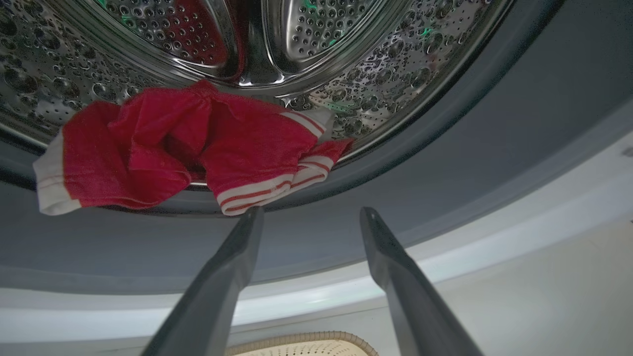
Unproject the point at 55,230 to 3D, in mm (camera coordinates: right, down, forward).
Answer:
(-138, 20, 119)

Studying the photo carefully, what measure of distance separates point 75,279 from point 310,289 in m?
0.147

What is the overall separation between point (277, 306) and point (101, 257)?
0.128m

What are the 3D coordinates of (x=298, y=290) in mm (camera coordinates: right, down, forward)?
(-15, 81, 195)

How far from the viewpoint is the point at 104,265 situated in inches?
4.70

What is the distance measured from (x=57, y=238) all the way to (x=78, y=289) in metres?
0.030

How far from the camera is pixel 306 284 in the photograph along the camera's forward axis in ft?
0.635

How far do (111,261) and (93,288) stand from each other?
0.55 inches

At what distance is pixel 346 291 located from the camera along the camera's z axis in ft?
0.658

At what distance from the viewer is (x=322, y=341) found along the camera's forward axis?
0.915ft

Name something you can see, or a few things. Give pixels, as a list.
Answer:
- clothes [198,144]
- drum [316,29]
- seal [445,163]

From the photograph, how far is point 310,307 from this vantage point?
0.203 m

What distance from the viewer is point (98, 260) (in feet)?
0.394

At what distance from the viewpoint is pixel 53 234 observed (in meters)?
0.117

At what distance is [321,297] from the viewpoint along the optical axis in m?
0.201
